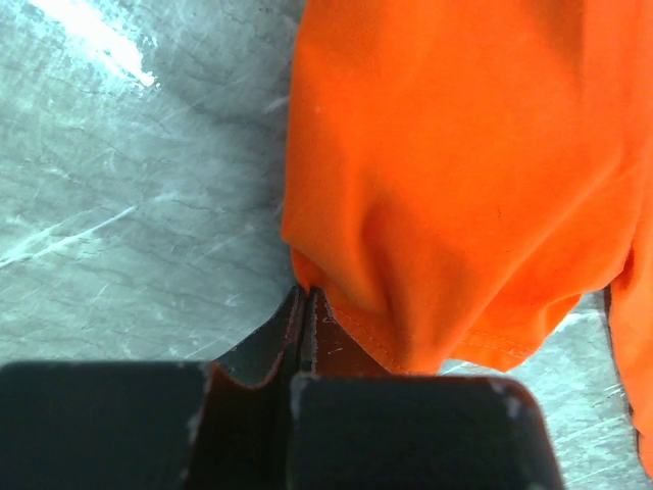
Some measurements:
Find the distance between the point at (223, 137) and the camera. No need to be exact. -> roughly 0.11 metres
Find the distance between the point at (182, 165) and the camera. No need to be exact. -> roughly 0.11 metres
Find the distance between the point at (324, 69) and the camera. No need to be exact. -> roughly 0.10 metres
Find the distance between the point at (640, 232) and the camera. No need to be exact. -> roughly 0.15 metres
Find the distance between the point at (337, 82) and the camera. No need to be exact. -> roughly 0.10 metres
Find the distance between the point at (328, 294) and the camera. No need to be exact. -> roughly 0.15 metres
